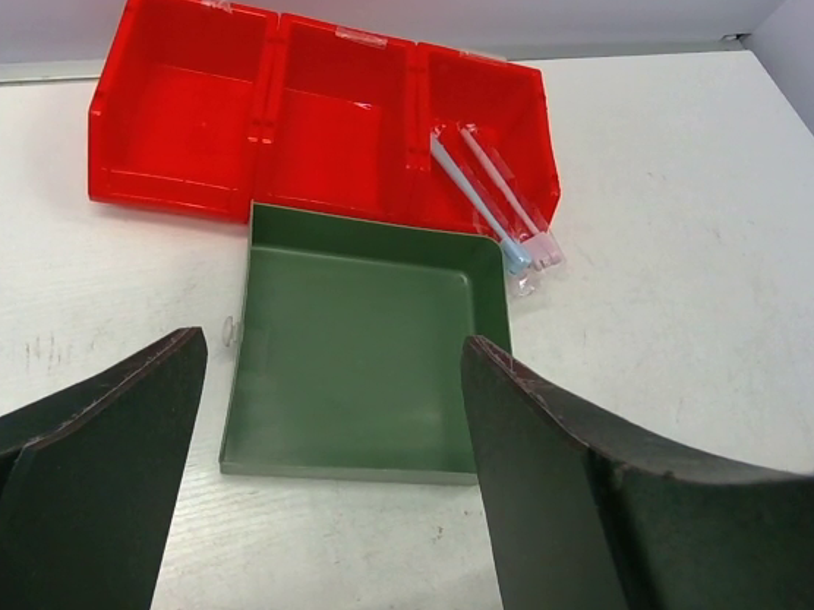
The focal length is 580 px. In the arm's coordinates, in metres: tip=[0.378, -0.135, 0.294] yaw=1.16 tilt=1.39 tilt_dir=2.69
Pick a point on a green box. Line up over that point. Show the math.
Green box: at (353, 362)
Where the gripper would land: (252, 498)
Gap right in the image ≈ 0.068 m
Gap up in the image ≈ 0.103 m
Image right, in the arm's axes = (cos(yaw), sin(yaw)) = (cos(1.16), sin(1.16)) = (0.399, 0.917)
Image up, in the arm's axes = (-sin(yaw), cos(yaw)) = (-0.917, 0.399)
Move = gap right × image right + gap up × image up = 0.068 × (0.399, 0.917) + 0.103 × (-0.917, 0.399) = (-0.067, 0.103) m
Target = tip + move = (0.378, -0.135) + (-0.067, 0.103) = (0.311, -0.032) m
Length of the move = √((-0.067)² + 0.103²) = 0.123 m
Lined up before moving (within 0.02 m)? 0.123 ≥ 0.02, so no
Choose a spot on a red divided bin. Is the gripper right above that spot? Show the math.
Red divided bin: at (185, 84)
Where the gripper would land: (252, 498)
Gap right in the image ≈ -0.094 m
Gap up in the image ≈ 0.344 m
Image right, in the arm's axes = (cos(yaw), sin(yaw)) = (cos(1.16), sin(1.16)) = (0.399, 0.917)
Image up, in the arm's axes = (-sin(yaw), cos(yaw)) = (-0.917, 0.399)
Move = gap right × image right + gap up × image up = -0.094 × (0.399, 0.917) + 0.344 × (-0.917, 0.399) = (-0.353, 0.051) m
Target = tip + move = (0.378, -0.135) + (-0.353, 0.051) = (0.025, -0.084) m
Length of the move = √((-0.353)² + 0.051²) = 0.357 m
Lined up (within 0.02 m)? 0.357 ≥ 0.02, so no
